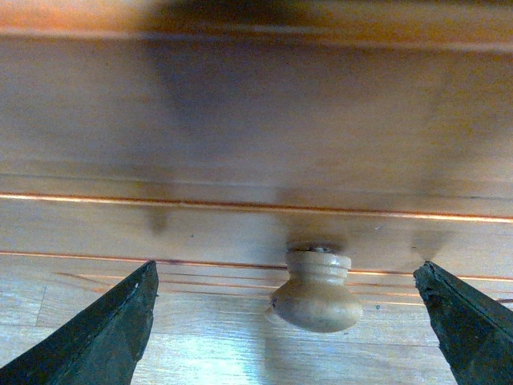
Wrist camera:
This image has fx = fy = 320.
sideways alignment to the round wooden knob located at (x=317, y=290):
Right by 0.008 m
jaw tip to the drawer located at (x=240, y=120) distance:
0.068 m
